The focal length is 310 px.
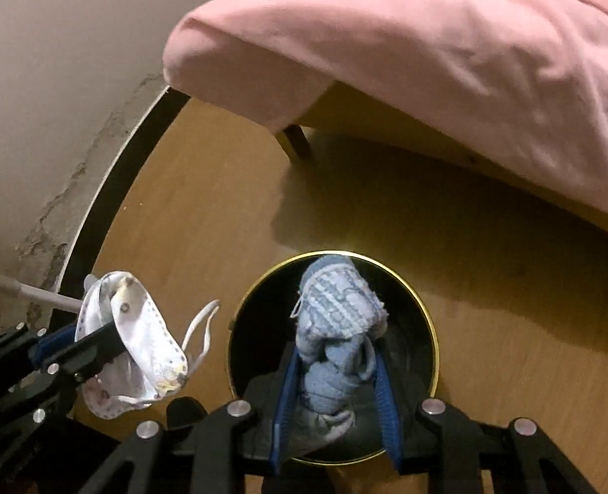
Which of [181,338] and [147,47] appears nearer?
[181,338]

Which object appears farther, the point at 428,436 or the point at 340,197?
the point at 340,197

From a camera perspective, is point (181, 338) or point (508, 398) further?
point (181, 338)

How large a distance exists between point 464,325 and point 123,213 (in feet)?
3.360

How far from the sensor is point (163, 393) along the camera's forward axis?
0.375ft

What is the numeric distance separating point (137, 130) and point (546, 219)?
119.8cm

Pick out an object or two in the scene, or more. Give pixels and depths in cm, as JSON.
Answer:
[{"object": "mask", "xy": [146, 349], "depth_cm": 12.1}, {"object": "bunched blue sock", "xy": [335, 314], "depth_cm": 9.7}]

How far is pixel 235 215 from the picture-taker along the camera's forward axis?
0.719 m

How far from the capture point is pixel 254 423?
0.237ft

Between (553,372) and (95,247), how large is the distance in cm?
131.5

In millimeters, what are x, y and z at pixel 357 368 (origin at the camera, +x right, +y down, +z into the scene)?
(17, 41, 95)

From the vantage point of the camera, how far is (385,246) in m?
0.579

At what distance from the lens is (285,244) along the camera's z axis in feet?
2.131

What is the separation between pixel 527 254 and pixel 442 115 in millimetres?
399

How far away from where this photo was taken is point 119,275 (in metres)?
0.135

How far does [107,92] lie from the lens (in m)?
0.727

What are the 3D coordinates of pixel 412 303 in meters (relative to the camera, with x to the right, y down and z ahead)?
(0.112, 0.059, 0.299)

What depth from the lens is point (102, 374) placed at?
123 millimetres
